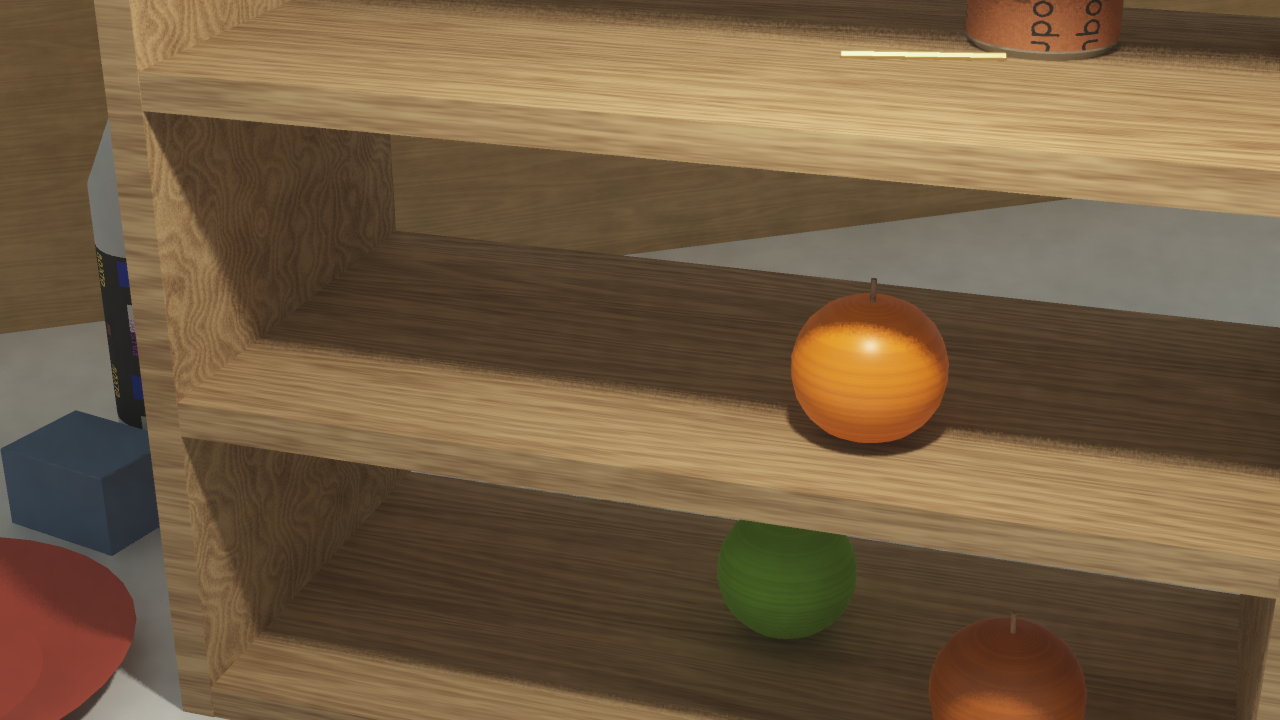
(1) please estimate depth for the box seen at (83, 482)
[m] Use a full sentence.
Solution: The camera sees the box seen at (83, 482) at a depth of 1.026 m.
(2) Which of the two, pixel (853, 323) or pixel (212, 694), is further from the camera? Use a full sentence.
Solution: Ranking pixel (853, 323) and pixel (212, 694) by depth, the farther comes out as pixel (212, 694).
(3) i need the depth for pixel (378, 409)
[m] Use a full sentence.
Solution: The camera is separated from pixel (378, 409) by 0.821 m.
